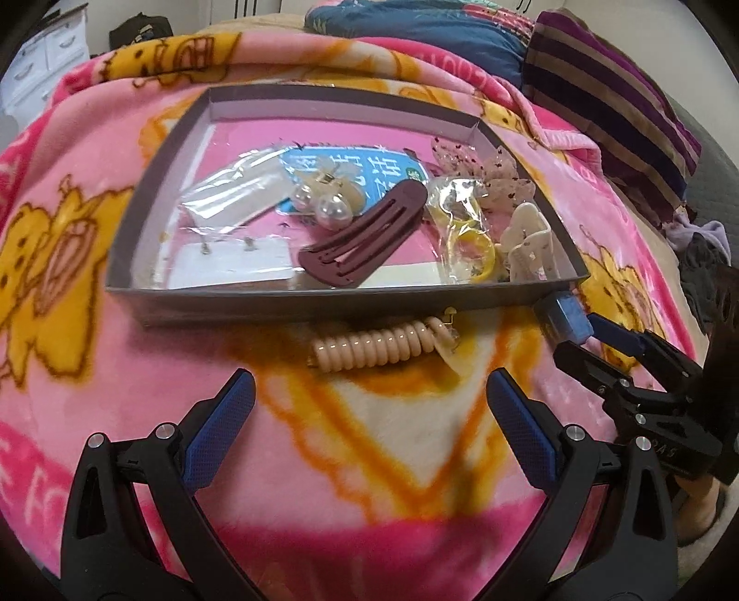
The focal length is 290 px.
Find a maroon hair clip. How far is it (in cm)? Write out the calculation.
Pixel: (365, 236)
Endpoints: (357, 217), (386, 260)
Apparent size = sqrt((386 - 357)^2 + (260 - 217)^2) = 52 px
Physical size ≈ 3.2 cm
Depth = focal length * physical size / apparent size = 290 * 3.2 / 52 = 17.8 cm
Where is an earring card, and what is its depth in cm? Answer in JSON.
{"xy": [231, 264], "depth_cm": 13.3}
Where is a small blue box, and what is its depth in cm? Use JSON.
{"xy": [564, 319], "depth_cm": 16.2}
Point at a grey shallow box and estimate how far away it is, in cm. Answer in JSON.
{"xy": [324, 303], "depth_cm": 12.0}
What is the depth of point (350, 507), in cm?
10.2
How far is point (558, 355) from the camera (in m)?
0.139
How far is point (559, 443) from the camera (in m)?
0.061
